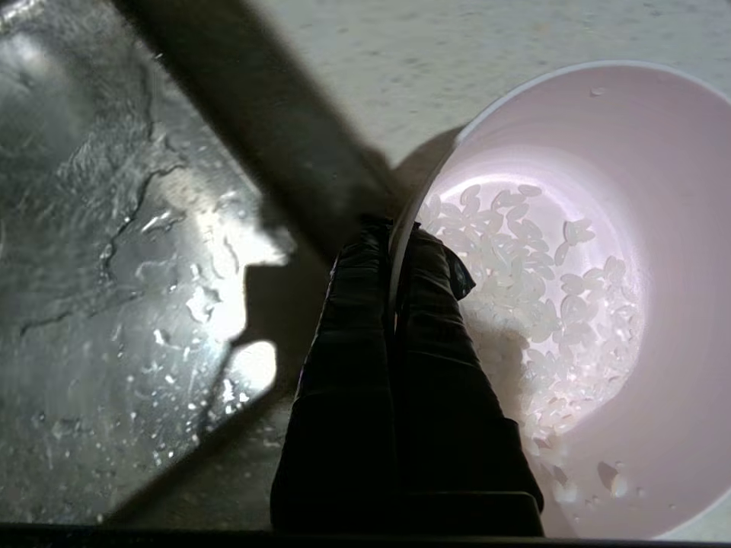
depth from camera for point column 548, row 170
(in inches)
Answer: 6.8 inches
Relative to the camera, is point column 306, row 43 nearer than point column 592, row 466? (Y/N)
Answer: N
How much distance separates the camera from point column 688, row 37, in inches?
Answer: 8.5 inches
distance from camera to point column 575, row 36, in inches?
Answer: 8.3 inches
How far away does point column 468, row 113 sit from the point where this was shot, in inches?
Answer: 8.0 inches
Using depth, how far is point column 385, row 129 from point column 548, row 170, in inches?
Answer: 2.5 inches
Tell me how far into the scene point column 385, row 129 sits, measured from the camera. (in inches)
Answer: 7.9 inches
